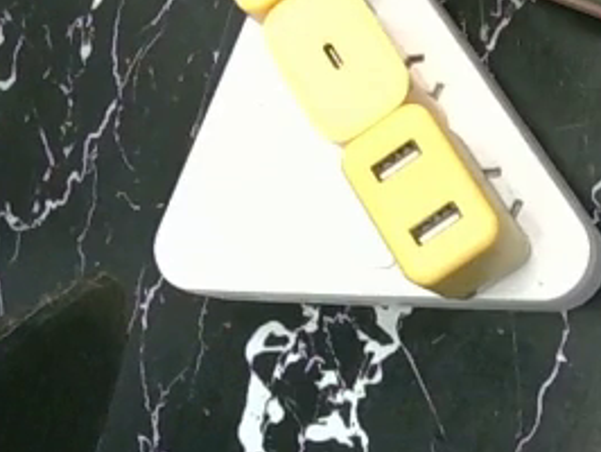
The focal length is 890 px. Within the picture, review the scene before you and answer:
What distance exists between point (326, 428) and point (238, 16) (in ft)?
0.500

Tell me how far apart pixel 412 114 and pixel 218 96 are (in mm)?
92

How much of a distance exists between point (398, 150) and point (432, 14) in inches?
2.64

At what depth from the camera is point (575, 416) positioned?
0.259 meters

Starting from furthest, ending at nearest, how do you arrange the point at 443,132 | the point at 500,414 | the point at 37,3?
1. the point at 37,3
2. the point at 500,414
3. the point at 443,132

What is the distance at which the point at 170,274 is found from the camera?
0.920 feet

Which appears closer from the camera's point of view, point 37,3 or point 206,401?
point 206,401

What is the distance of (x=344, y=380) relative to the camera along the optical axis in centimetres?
30.5

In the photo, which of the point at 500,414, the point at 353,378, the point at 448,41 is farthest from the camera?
the point at 353,378

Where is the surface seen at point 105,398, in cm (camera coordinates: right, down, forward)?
(-3.0, 2.7, 14.7)

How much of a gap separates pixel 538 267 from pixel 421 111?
0.057 metres

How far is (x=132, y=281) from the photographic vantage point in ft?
1.182

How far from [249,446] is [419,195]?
157 mm

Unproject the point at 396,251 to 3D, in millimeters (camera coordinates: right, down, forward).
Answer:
(22, 6, 203)

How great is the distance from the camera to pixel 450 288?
208 millimetres

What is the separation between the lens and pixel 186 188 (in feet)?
0.927

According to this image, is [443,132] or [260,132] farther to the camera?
[260,132]

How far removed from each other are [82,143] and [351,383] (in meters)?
0.156

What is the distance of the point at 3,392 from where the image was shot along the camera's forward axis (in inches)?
4.36

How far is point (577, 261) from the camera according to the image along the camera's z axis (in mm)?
225

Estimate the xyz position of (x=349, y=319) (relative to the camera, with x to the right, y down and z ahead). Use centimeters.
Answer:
(1.7, 3.2, 30.4)

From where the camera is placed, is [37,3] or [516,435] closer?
[516,435]

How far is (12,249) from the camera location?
40.0 cm
